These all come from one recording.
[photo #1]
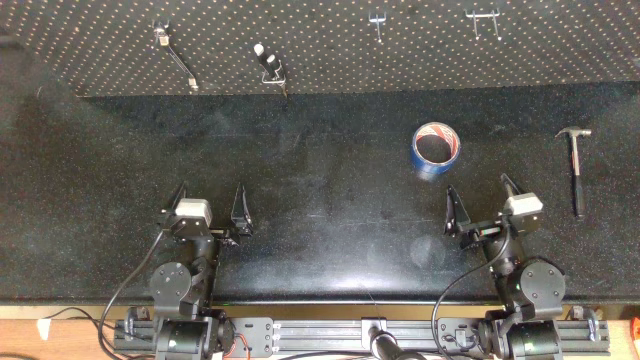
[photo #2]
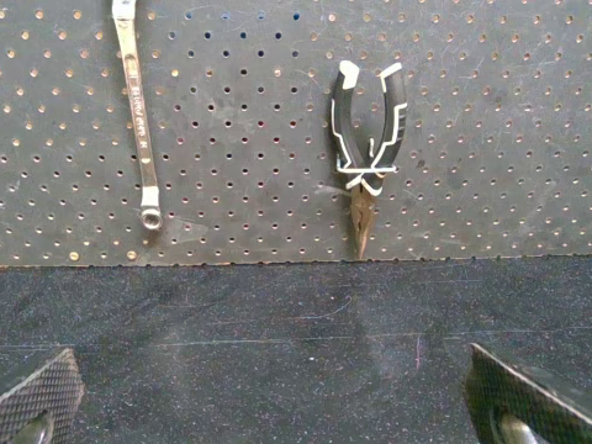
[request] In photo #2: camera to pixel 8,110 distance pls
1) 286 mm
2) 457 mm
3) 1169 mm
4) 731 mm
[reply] 1) 286 mm
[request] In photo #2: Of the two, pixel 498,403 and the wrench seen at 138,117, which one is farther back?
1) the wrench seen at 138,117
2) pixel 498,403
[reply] 1) the wrench seen at 138,117
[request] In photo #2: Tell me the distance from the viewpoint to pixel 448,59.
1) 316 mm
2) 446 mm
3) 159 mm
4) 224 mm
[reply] 1) 316 mm
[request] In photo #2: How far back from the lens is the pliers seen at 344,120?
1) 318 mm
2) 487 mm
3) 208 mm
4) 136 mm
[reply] 1) 318 mm
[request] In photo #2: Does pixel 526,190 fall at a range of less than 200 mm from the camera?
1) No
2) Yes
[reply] 1) No
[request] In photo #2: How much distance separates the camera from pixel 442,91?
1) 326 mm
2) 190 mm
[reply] 1) 326 mm
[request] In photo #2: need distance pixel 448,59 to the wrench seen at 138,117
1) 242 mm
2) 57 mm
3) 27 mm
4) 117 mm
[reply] 1) 242 mm
